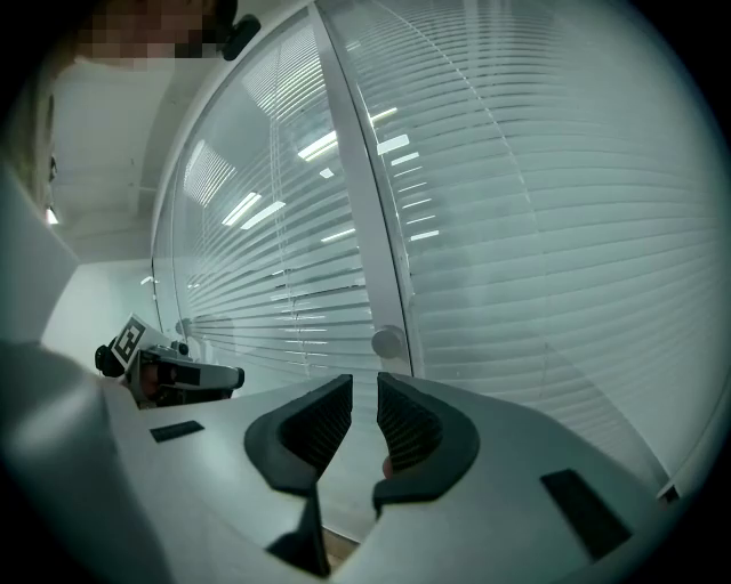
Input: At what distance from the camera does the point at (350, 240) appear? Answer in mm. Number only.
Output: 223
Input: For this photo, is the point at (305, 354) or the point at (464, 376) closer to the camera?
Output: point at (464, 376)
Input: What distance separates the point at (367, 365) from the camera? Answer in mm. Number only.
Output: 229
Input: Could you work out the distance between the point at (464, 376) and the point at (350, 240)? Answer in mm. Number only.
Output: 225
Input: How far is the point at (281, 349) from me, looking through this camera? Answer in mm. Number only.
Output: 303
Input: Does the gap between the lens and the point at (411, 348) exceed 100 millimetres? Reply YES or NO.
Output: YES
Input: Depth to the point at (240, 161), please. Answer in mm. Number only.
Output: 325
